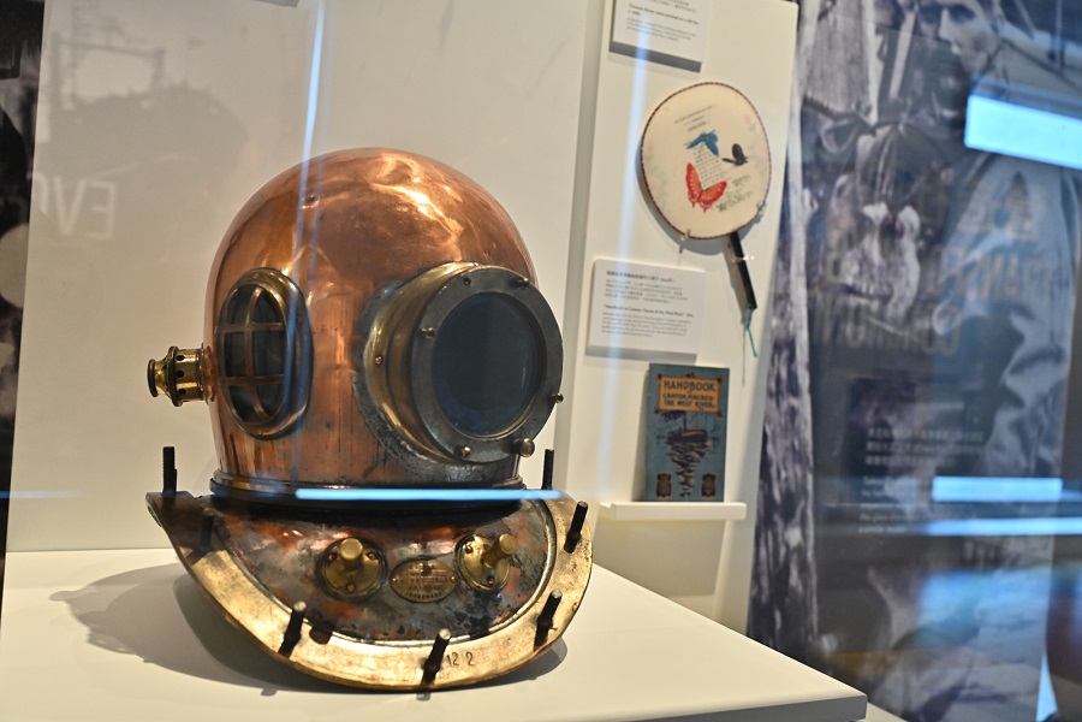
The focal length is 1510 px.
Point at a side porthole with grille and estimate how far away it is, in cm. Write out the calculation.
Pixel: (265, 353)
Edges: (261, 268), (268, 437)
Span in pixels = sqrt((268 - 261)^2 + (437 - 268)^2) = 169 px
Physical span: about 14.9 cm
Distance from the camera = focal length * physical span / span in pixels = 1510 * 14.9 / 169 = 133.1 cm
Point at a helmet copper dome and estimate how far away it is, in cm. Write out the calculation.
Pixel: (379, 427)
Edges: (343, 153), (408, 684)
Span in pixels = sqrt((408 - 343)^2 + (684 - 153)^2) = 535 px
Physical span: about 47.4 cm
Distance from the camera = focal length * physical span / span in pixels = 1510 * 47.4 / 535 = 133.8 cm
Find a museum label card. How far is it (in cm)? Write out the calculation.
Pixel: (647, 307)
Edges: (590, 300), (702, 313)
Span in pixels = sqrt((702 - 590)^2 + (313 - 300)^2) = 113 px
Physical span: about 14.3 cm
Distance from the camera = focal length * physical span / span in pixels = 1510 * 14.3 / 113 = 191.1 cm
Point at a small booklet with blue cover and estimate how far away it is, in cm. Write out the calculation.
Pixel: (685, 433)
Edges: (684, 501), (688, 366)
Span in pixels = sqrt((688 - 684)^2 + (501 - 366)^2) = 135 px
Physical span: about 17.5 cm
Distance from the camera = focal length * physical span / span in pixels = 1510 * 17.5 / 135 = 195.7 cm
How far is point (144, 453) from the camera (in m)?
1.64
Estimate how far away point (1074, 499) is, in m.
2.07
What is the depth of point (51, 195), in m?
1.49
